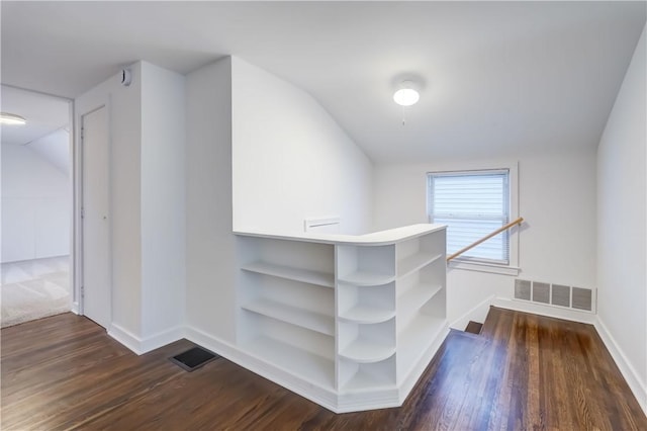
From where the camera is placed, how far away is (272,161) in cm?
271

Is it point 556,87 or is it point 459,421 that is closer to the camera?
point 459,421

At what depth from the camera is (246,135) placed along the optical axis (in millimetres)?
2459

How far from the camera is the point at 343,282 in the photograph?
1897mm

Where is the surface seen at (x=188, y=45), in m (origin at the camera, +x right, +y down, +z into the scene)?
(-0.98, -1.23, 2.22)

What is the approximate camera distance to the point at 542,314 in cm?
341

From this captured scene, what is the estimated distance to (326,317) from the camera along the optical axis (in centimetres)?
221

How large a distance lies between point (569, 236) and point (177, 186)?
399 centimetres

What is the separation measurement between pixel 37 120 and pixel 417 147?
5048 mm

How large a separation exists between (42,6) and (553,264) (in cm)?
478

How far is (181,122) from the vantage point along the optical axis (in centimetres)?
273

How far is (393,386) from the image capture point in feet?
6.26

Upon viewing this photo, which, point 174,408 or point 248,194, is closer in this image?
point 174,408

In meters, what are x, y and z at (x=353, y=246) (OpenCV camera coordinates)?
(0.19, 0.20, 1.99)

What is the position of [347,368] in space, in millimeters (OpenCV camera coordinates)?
(152, 977, 1955)

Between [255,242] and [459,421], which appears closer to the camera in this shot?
[459,421]

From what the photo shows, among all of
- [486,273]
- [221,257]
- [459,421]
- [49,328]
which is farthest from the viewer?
[486,273]

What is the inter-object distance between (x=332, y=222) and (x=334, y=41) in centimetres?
190

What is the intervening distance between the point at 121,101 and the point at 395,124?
268 cm

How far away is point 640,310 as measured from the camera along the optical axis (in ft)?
6.40

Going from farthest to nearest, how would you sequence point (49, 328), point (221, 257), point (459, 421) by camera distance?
point (49, 328) → point (221, 257) → point (459, 421)

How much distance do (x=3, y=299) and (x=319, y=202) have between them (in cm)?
396

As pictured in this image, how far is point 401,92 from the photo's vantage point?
2.74 meters
